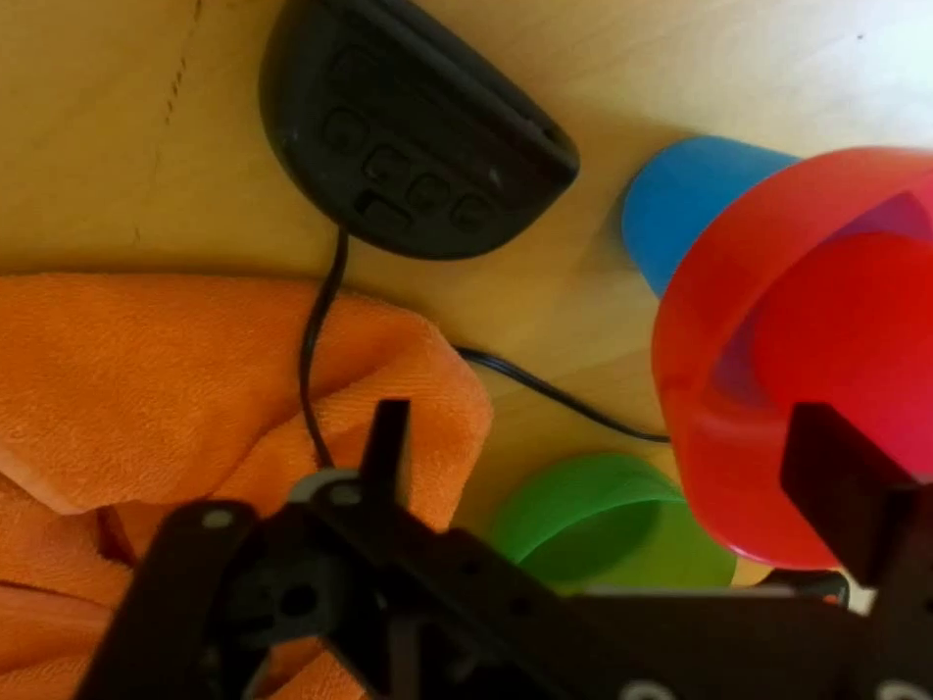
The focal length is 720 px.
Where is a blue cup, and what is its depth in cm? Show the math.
Pixel: (698, 195)
Edges: (628, 255), (741, 142)
Size in pixels = sqrt((741 - 628)**2 + (255 - 142)**2) = 160 px
Physical size ~ 5.4 cm
Distance = focal length * physical size / size in pixels = 720 * 5.4 / 160 = 24.3 cm
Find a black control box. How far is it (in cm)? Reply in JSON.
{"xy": [417, 141], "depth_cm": 20.8}
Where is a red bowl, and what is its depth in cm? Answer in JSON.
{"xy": [741, 485], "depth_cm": 20.1}
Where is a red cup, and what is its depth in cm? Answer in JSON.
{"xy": [918, 357], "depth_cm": 15.5}
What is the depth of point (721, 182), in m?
0.226
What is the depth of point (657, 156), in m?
0.265
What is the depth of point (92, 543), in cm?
25.4
